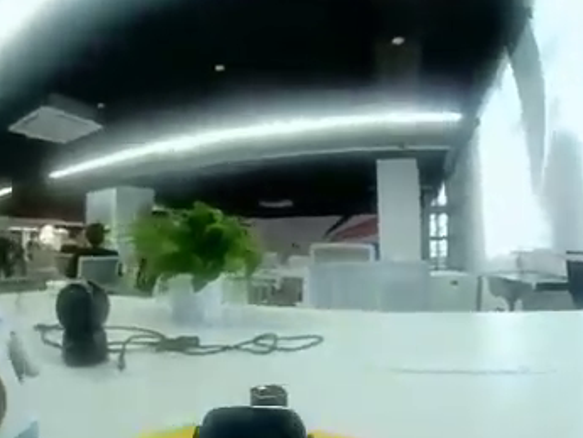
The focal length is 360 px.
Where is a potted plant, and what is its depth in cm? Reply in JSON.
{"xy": [188, 246], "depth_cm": 84.5}
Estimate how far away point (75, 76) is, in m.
2.581
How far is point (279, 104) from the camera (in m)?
3.513
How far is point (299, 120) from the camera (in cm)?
381.2
